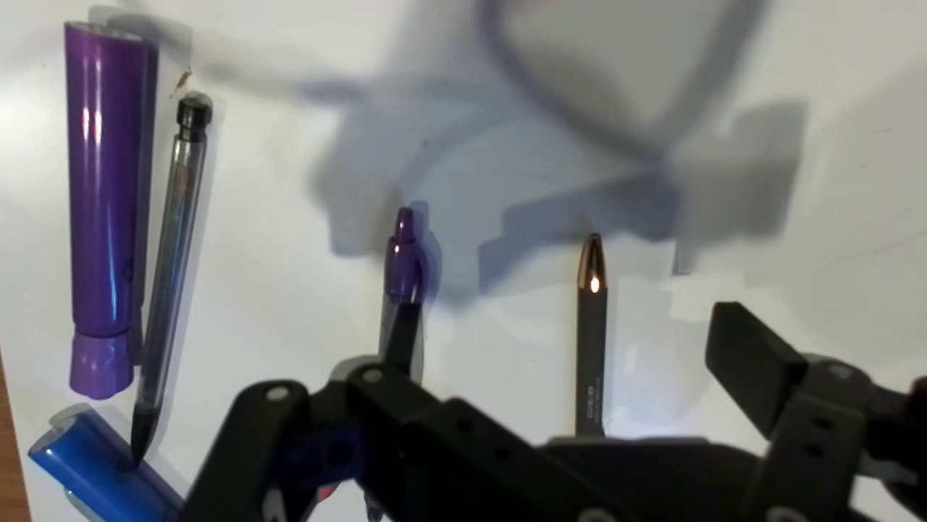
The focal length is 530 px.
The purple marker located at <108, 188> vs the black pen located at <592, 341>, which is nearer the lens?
the purple marker
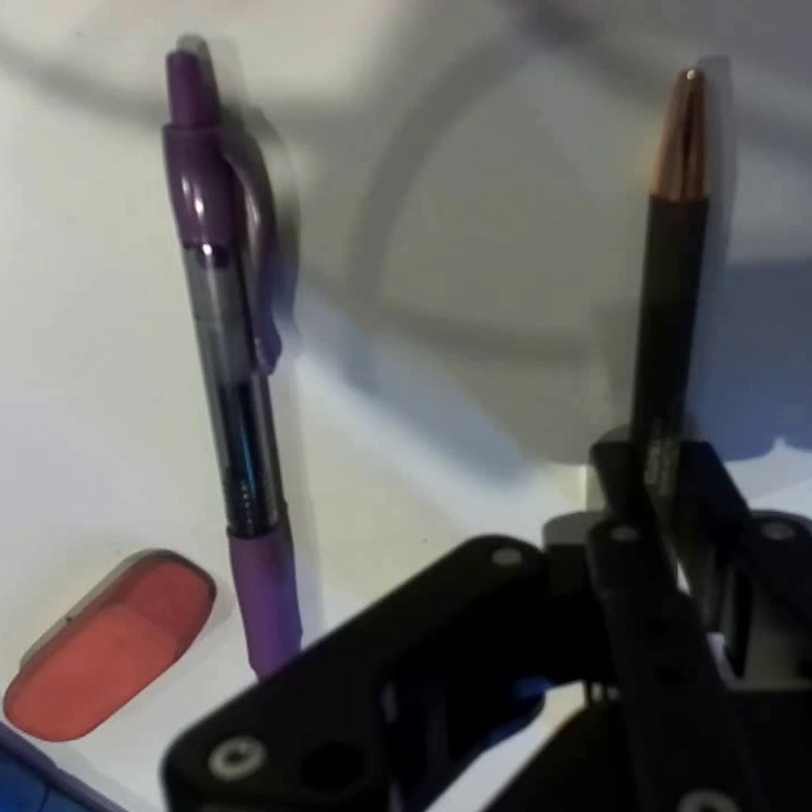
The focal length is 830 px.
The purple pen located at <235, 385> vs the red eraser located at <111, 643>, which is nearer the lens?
the purple pen
